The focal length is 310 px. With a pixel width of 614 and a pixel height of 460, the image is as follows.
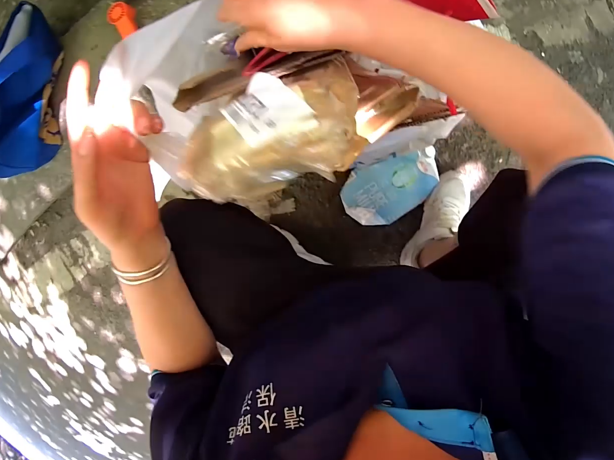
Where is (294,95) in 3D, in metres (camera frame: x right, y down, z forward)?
(-0.009, -0.074, 0.161)

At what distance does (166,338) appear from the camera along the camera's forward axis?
0.28 metres

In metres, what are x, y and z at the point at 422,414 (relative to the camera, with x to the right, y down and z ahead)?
(0.063, 0.112, 0.150)

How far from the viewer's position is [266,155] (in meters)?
0.15

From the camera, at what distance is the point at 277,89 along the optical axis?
0.17 meters

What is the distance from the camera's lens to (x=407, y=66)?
0.20 m

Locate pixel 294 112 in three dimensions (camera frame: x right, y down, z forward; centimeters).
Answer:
(-0.8, -6.2, 15.5)

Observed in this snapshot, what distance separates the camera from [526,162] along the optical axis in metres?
0.17

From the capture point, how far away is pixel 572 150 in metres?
0.16

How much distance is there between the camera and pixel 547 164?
165 millimetres

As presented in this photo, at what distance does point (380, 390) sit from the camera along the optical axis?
19.9 cm

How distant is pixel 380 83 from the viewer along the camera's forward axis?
26.7 cm
